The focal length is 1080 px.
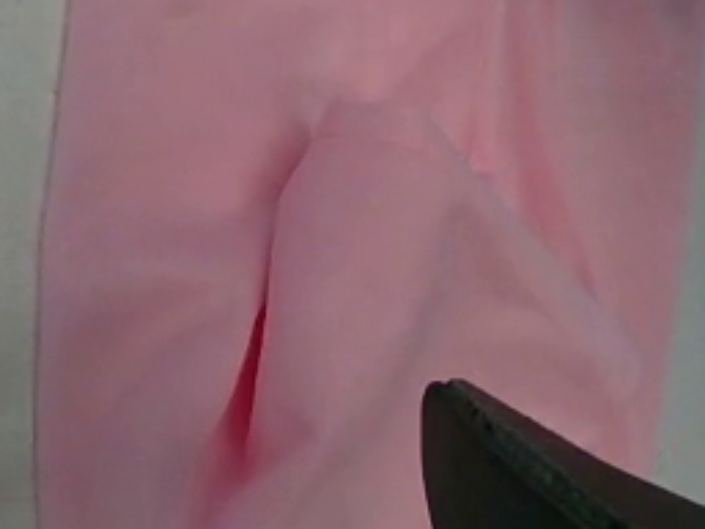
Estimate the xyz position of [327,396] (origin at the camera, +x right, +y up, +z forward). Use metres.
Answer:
(-0.007, -0.035, 0.294)

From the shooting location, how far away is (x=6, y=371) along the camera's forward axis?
0.243 meters

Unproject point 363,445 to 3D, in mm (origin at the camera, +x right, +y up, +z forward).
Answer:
(2, -50, 300)

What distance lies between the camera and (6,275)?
24.5cm

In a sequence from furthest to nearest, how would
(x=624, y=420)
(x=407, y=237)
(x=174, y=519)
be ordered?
(x=624, y=420), (x=407, y=237), (x=174, y=519)

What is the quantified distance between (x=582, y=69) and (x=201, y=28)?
0.446ft

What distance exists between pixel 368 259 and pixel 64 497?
0.350 feet

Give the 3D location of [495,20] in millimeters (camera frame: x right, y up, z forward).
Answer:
(42, 73, 338)

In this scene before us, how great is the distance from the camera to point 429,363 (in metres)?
0.312

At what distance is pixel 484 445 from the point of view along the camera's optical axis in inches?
4.95

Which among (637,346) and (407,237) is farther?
(637,346)

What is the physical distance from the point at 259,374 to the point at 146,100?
76 mm

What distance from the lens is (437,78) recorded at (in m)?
0.323

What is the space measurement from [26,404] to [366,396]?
0.319 feet

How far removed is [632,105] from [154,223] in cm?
17.8

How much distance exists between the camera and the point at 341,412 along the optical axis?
0.296 m

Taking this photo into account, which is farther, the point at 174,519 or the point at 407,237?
the point at 407,237

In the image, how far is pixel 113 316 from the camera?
0.260m

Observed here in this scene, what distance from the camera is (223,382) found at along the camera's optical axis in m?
0.276

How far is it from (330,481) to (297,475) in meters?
0.011

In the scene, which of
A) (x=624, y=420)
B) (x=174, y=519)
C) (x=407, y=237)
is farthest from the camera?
(x=624, y=420)

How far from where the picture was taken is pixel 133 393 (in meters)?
0.262

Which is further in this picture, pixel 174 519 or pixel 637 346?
pixel 637 346
